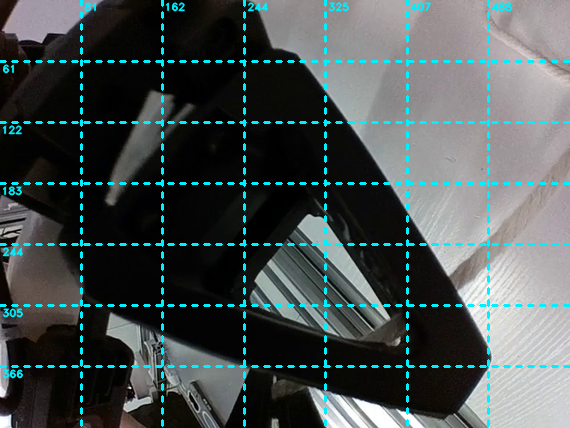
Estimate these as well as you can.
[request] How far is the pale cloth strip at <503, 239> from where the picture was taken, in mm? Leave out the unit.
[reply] 126
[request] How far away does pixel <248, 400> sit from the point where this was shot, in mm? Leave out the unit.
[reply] 68
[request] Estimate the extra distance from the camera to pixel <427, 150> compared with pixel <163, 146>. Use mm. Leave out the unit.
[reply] 94
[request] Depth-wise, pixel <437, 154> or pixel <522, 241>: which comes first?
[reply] pixel <522, 241>
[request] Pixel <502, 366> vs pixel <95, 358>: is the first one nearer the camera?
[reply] nope
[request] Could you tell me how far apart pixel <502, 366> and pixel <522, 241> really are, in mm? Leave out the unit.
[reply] 74
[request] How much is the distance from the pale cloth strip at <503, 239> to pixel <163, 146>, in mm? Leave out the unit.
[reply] 155
